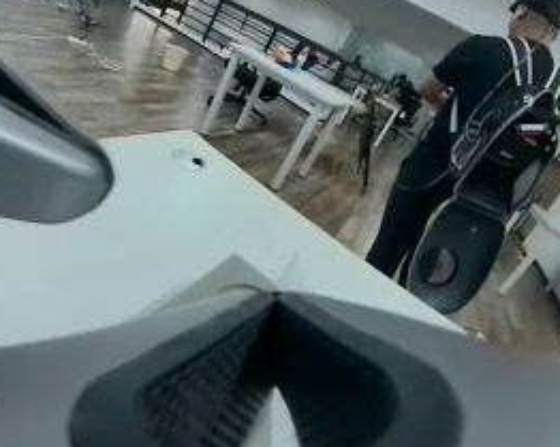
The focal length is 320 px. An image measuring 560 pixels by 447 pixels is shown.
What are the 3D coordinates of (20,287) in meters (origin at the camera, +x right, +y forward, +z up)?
(-0.221, 0.244, -0.067)

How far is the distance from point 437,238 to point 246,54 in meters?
1.66

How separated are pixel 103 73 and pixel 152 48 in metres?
1.47

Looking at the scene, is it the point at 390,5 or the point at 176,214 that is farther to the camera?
the point at 390,5

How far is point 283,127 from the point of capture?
11.220ft

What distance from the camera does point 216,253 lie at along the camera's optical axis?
40.8 cm

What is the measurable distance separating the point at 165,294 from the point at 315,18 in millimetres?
5391

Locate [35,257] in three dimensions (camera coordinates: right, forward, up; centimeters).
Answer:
(-22.9, 27.2, -4.4)

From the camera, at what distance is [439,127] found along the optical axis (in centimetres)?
113.1

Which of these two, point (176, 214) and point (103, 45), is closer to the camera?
point (176, 214)

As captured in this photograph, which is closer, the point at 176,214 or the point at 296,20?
the point at 176,214

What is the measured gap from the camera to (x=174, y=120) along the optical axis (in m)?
2.37

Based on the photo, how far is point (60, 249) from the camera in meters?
0.29

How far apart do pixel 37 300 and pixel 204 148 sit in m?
0.41

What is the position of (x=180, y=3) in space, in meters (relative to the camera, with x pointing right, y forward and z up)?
(-1.724, 4.435, 3.605)

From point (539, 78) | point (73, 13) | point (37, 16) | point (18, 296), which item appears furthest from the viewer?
point (73, 13)

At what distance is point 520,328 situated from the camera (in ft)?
7.30

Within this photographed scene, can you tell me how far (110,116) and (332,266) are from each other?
205.0 centimetres

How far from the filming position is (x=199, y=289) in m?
0.26

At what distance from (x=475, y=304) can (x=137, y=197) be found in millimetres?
2535

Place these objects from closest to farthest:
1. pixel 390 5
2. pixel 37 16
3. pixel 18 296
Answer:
pixel 18 296 < pixel 37 16 < pixel 390 5

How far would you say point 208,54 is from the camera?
4.41m

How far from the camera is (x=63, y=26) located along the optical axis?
2.66 meters
